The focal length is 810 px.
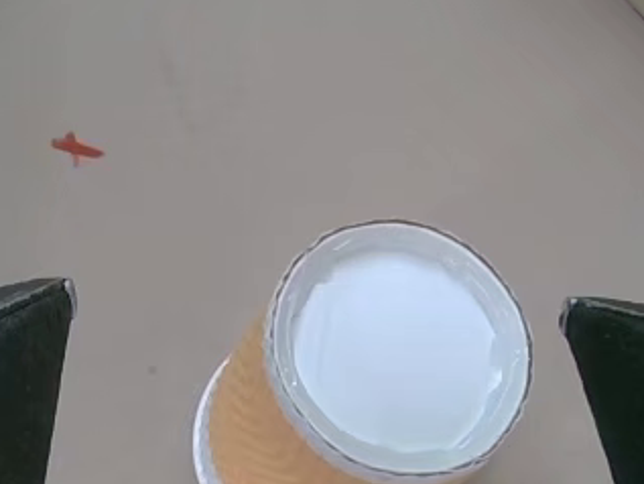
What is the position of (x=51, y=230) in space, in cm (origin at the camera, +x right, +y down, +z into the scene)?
(-7.9, -0.3, 23.1)

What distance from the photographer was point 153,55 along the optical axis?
26.8 centimetres

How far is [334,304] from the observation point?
0.153 meters

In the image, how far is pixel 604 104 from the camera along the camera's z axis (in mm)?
300

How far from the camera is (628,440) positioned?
0.092 meters

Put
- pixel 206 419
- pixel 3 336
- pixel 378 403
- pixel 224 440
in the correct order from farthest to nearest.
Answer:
pixel 206 419 > pixel 224 440 > pixel 378 403 > pixel 3 336

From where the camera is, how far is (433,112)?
0.283m

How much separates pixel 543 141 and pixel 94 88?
6.04 inches

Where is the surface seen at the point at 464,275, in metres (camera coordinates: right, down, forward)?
(0.027, 0.007, 0.160)

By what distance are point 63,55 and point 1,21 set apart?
0.024 metres

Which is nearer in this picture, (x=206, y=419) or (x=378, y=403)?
(x=378, y=403)

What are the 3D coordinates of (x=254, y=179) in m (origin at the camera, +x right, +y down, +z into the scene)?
(-0.022, -0.019, 0.255)

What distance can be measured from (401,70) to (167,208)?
0.331ft

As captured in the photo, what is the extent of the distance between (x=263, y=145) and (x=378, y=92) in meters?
0.048

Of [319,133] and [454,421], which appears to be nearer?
[454,421]

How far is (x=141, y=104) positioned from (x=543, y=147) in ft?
0.451

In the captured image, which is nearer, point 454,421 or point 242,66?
point 454,421

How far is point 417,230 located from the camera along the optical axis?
163mm

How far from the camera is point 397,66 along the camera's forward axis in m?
0.289

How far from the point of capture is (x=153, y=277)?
0.231 metres

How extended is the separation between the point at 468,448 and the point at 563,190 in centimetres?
15.6

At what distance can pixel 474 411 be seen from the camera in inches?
5.78

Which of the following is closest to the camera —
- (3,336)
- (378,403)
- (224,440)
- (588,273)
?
(3,336)
